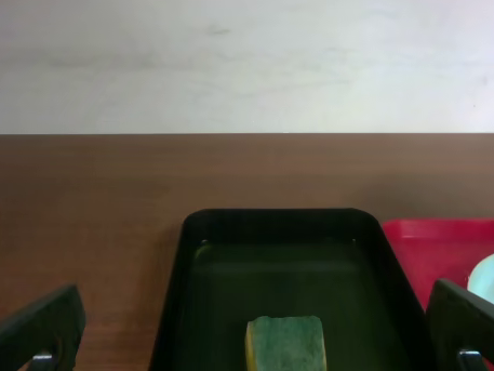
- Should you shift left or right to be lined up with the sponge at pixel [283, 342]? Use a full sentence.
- Relative to my fingers, the sponge at pixel [283, 342] is on my right.
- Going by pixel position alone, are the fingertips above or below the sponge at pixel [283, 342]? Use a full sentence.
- In the photo, the fingertips are above the sponge at pixel [283, 342].
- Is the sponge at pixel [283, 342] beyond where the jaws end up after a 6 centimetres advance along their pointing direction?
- Yes.
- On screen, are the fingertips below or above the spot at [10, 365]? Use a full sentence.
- In the frame, the fingertips are above the spot at [10, 365].
